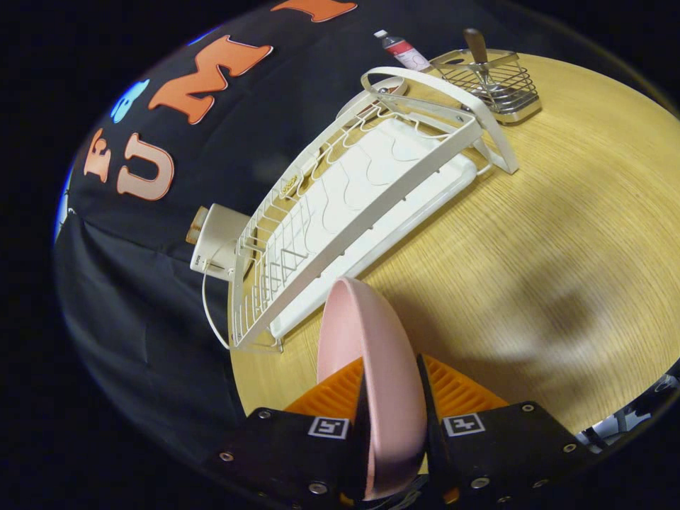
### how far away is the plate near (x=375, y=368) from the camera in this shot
approx. 81mm

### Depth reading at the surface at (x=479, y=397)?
approx. 66mm

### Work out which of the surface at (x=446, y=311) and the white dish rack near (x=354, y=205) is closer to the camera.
the surface at (x=446, y=311)

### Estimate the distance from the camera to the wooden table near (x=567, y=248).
approx. 97mm

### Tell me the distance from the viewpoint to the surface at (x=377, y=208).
approx. 158mm

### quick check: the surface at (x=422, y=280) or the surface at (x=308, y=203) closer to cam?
the surface at (x=422, y=280)

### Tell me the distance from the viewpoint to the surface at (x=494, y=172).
approx. 163mm

